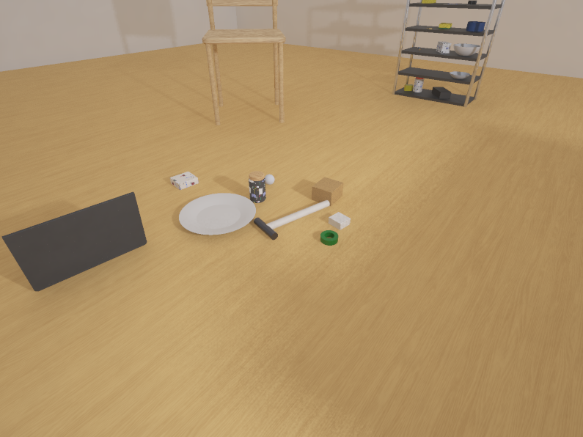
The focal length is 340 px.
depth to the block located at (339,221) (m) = 1.16
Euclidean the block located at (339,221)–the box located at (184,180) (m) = 0.66
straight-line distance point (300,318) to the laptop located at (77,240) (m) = 0.64
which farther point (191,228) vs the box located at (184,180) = box located at (184,180)
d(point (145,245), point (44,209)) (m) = 0.50
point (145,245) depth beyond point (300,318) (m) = 0.24
